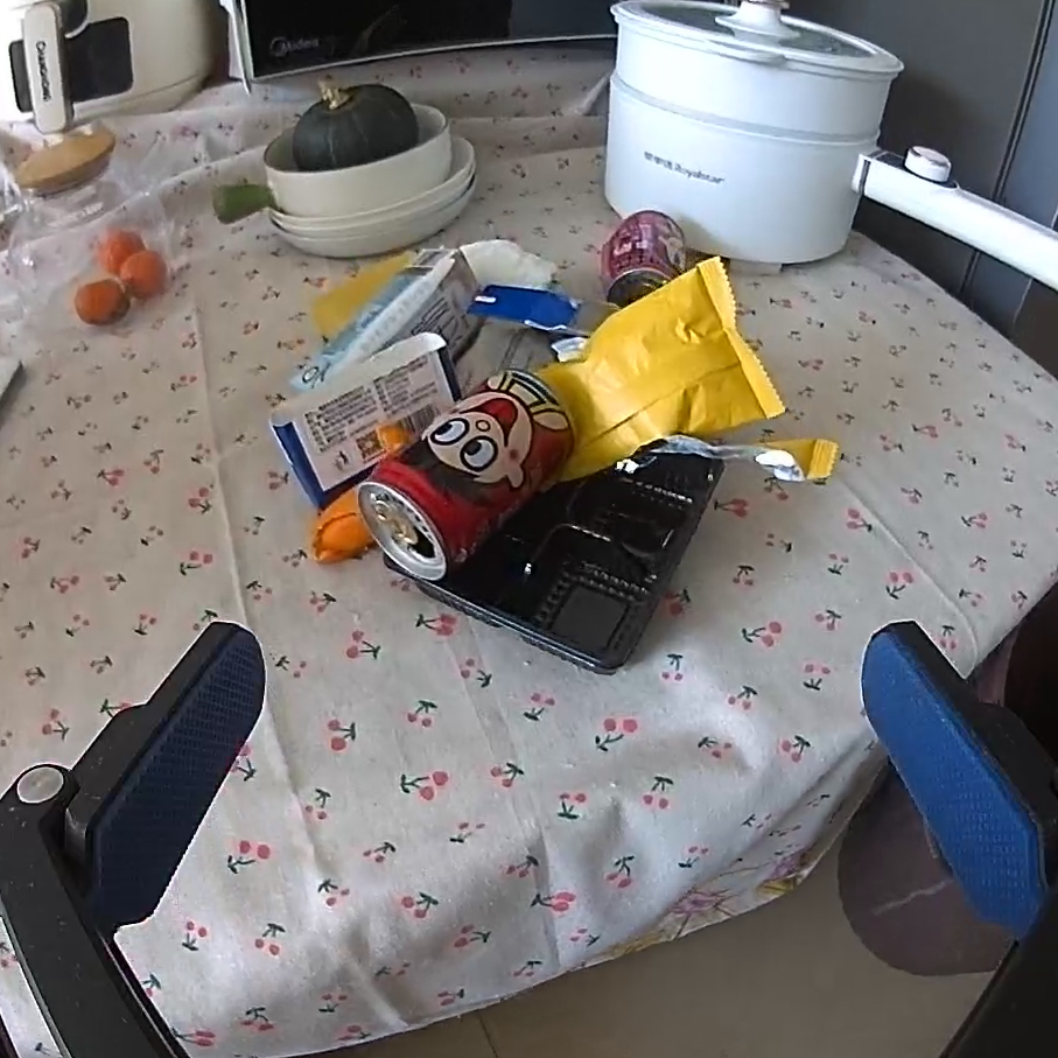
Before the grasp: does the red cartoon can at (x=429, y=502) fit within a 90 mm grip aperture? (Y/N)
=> Y.
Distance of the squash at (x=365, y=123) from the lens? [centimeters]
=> 48.5 cm.
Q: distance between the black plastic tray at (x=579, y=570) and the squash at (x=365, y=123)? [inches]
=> 14.9 in.
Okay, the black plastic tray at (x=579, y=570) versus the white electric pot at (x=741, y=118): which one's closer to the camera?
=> The black plastic tray.
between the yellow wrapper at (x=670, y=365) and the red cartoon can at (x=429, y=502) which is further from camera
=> The yellow wrapper.
